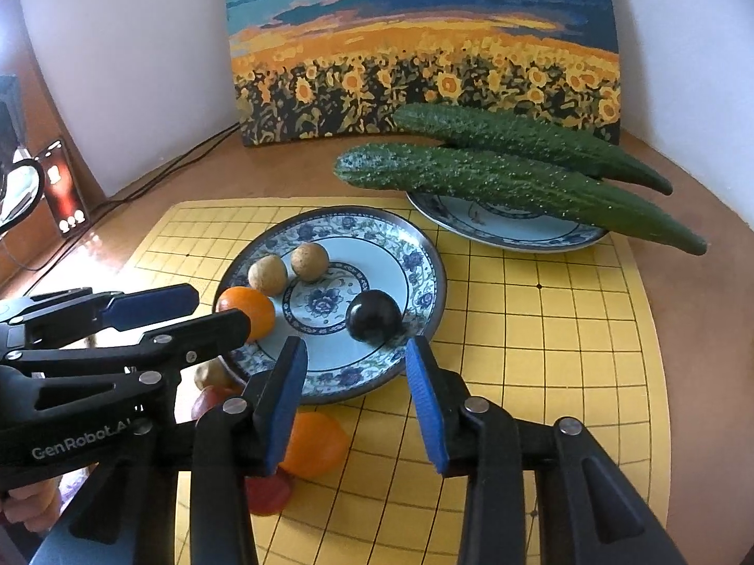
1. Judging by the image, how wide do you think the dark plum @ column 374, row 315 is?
A gripper closing on the dark plum @ column 374, row 315 needs an opening of about 2.9 centimeters.
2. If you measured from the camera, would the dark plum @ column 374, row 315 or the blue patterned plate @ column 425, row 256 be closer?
Between the dark plum @ column 374, row 315 and the blue patterned plate @ column 425, row 256, the one that comes first in depth is the dark plum.
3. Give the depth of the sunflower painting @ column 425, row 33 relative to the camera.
The distance between the lens and the sunflower painting @ column 425, row 33 is 28.3 centimeters.
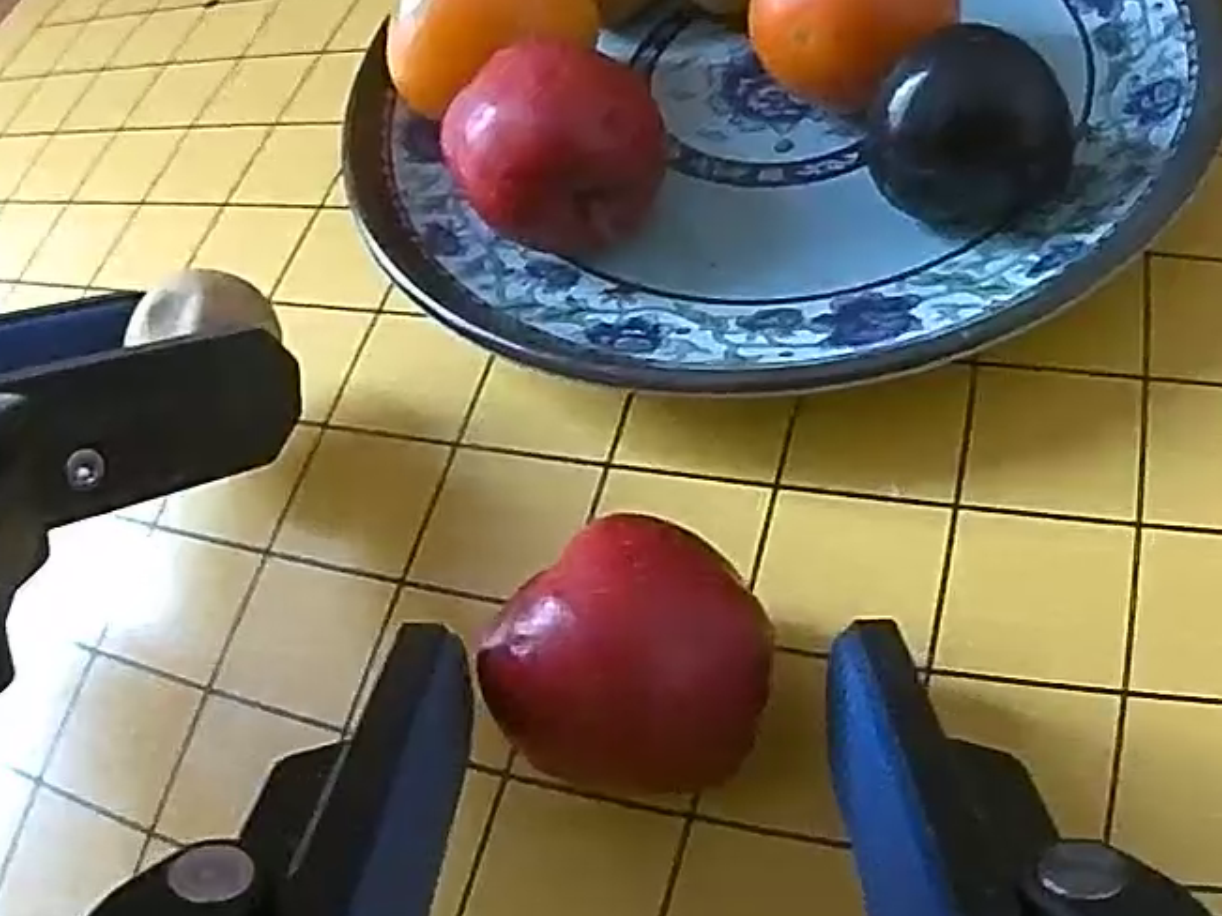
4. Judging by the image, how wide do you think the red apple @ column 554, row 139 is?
A gripper closing on the red apple @ column 554, row 139 needs an opening of about 3.3 centimeters.
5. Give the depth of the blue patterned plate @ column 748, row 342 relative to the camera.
The distance between the lens and the blue patterned plate @ column 748, row 342 is 15.6 centimeters.
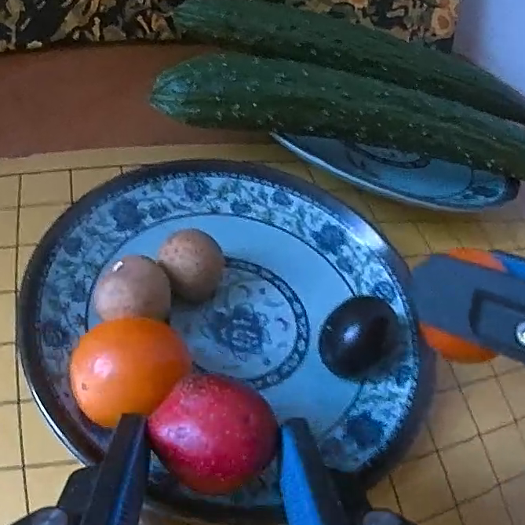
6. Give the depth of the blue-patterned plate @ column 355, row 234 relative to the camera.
The distance between the lens and the blue-patterned plate @ column 355, row 234 is 19.9 centimeters.
